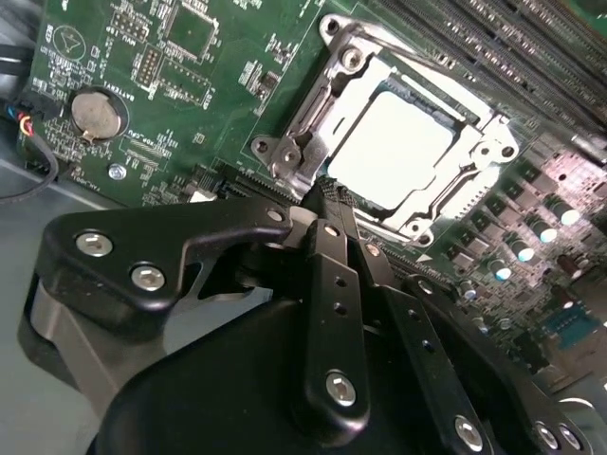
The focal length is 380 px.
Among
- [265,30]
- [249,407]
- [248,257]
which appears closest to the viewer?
[249,407]

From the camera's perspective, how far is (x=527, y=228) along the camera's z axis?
0.615 feet

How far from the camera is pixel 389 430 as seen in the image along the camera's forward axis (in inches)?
2.62

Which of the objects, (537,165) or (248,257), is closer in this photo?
(248,257)

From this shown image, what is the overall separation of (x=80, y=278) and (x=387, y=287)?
0.233 feet

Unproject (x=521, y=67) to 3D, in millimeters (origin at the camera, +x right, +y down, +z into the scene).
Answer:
(86, -62, 146)

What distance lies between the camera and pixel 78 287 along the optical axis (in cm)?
6.6

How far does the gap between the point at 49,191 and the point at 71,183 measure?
1.1 centimetres

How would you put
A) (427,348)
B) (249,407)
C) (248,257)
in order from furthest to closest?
(248,257) → (427,348) → (249,407)

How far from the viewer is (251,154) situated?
0.17 m

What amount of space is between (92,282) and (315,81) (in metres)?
0.12

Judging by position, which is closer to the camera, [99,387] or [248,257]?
[99,387]

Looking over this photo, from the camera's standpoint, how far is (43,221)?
0.514 feet

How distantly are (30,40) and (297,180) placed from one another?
127 mm

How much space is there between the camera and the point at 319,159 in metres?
0.16

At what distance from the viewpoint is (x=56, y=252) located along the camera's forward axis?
66mm

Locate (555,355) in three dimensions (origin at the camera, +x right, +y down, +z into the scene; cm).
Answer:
(14.9, 7.6, 21.8)

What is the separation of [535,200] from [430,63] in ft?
0.27

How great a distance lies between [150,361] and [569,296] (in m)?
0.22

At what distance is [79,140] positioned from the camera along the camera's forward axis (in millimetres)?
168

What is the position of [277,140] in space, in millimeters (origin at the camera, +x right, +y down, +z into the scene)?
(-11, -37, 164)

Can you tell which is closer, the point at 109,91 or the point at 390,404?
the point at 390,404

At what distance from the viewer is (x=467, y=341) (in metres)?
0.10
